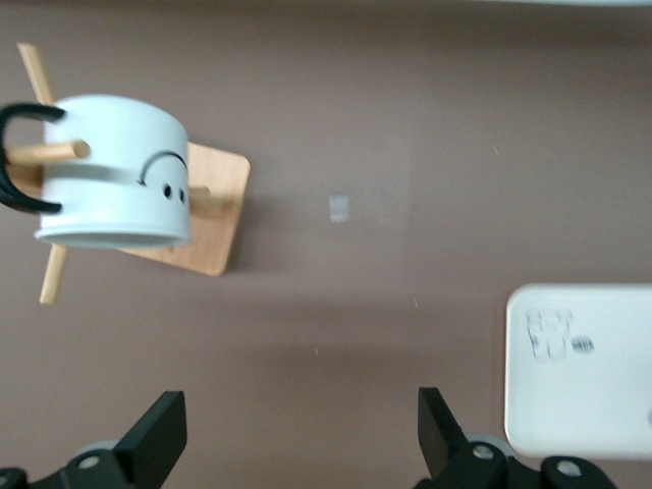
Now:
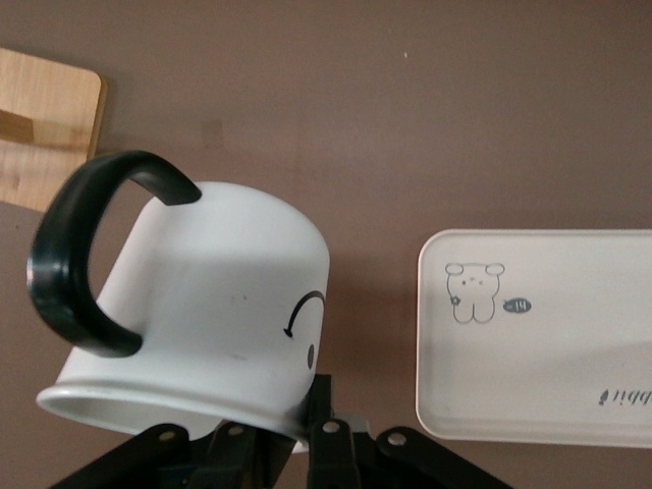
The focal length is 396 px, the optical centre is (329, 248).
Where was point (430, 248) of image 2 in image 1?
[515, 298]
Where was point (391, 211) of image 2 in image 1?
[484, 270]
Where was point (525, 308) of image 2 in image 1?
[588, 346]
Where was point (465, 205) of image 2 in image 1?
[541, 265]
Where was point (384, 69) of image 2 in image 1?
[478, 160]
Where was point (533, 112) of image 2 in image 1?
[592, 195]
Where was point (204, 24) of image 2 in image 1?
[334, 121]
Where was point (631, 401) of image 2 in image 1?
out of view
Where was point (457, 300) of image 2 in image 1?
[536, 339]
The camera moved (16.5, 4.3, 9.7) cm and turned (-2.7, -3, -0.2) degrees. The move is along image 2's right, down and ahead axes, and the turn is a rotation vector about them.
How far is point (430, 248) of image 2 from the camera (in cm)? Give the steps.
Same point in image 1: (515, 298)
Lens distortion: small
With the camera's turn undone = (515, 298) rotated by (2.7, 3, 0.2) degrees = (540, 281)
Parallax in x = 540 - 430 = 110 px
Pixels from centre = 540 - 329 = 211 px
Depth = (focal length · move right - pixels from centre · move ahead) / parallax = (396 · 16.5 - 211 · 9.7) / 110 = (6534 - 2046.7) / 110 = 4487.3 / 110 = 40.8 cm
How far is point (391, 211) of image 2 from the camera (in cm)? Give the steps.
Same point in image 1: (484, 270)
Lens distortion: small
With the camera's turn undone = (484, 270) rotated by (2.7, 3, 0.2) degrees = (508, 252)
Parallax in x = 508 - 391 = 117 px
Pixels from centre = 508 - 329 = 179 px
Depth = (focal length · move right - pixels from centre · move ahead) / parallax = (396 · 16.5 - 179 · 9.7) / 117 = (6534 - 1736.3) / 117 = 4797.7 / 117 = 41.0 cm
